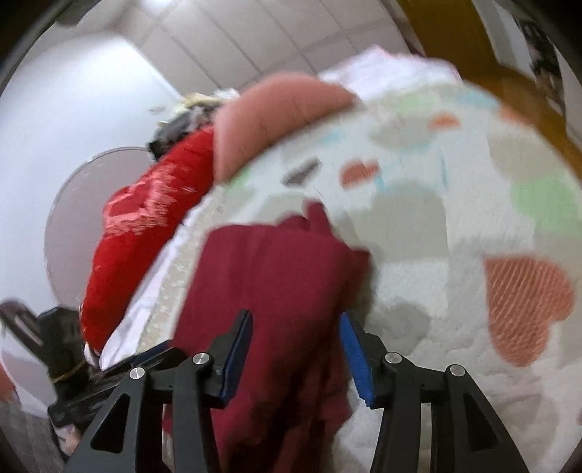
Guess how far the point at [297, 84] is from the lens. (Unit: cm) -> 43.6 cm.
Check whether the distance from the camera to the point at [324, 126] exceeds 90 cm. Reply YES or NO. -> NO.
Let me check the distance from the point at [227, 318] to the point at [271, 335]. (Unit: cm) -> 4.9 cm.
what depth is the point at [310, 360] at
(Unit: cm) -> 14.2 cm.
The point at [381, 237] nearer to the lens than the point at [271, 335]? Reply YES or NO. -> NO.
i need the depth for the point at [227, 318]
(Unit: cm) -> 17.2 cm.
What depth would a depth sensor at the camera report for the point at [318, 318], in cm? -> 13.8 cm.
